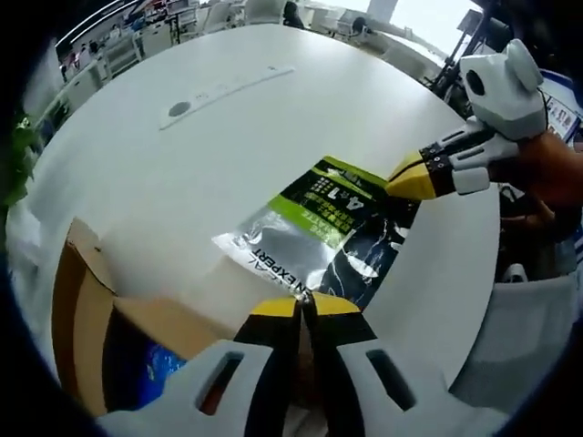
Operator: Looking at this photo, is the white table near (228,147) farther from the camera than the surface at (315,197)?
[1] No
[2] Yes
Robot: 2
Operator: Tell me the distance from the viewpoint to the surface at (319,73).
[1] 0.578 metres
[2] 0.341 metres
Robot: 2
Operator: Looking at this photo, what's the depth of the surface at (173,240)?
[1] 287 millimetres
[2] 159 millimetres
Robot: 2
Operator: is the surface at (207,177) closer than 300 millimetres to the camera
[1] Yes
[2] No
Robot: 1
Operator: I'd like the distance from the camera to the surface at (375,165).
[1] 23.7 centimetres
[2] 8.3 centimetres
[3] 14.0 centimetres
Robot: 1
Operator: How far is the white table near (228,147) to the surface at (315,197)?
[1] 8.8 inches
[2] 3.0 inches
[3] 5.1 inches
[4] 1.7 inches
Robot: 3
